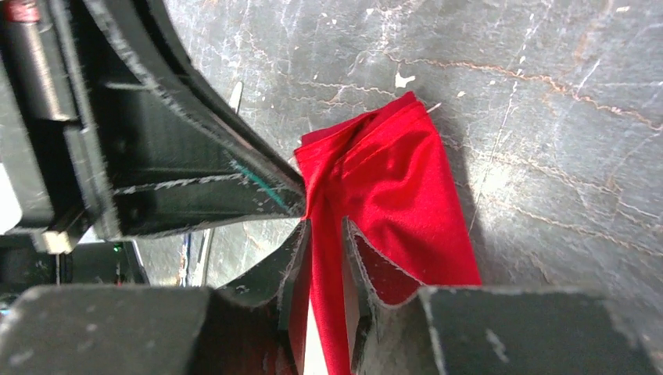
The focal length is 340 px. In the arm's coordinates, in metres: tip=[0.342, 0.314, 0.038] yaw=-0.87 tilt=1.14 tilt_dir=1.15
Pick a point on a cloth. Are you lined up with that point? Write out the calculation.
Cloth: pixel (374, 166)
Going straight down, the gripper lands at: (370, 224)
Offset right in the image: about 0.013 m
Offset up in the image: about 0.027 m
Image right, in the arm's axes = (cos(yaw), sin(yaw)) = (cos(-0.87), sin(-0.87)) = (0.645, -0.764)
Image up, in the arm's axes = (-sin(yaw), cos(yaw)) = (0.764, 0.645)
Move = offset right * image right + offset up * image up = 0.013 * (0.645, -0.764) + 0.027 * (0.764, 0.645) = (0.029, 0.007) m
New position = tip + move = (0.342, 0.314) + (0.029, 0.007) = (0.371, 0.321) m
Length of the move = sqrt(0.029^2 + 0.007^2) = 0.030 m
Lined up (within 0.02 m)? 0.030 >= 0.02, so no
